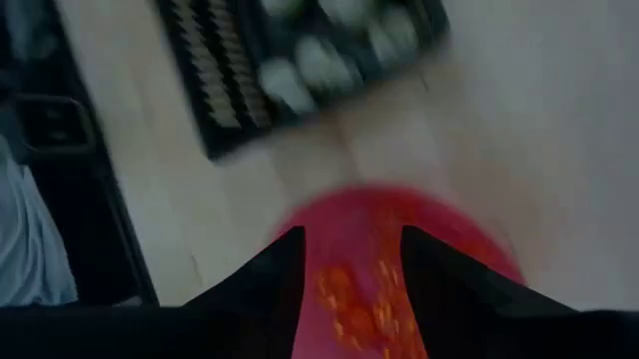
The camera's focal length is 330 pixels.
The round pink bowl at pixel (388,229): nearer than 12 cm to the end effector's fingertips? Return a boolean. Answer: True
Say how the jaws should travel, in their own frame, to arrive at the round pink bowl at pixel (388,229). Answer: Right by 2.1 cm, down by 2.1 cm, forward by 4.2 cm
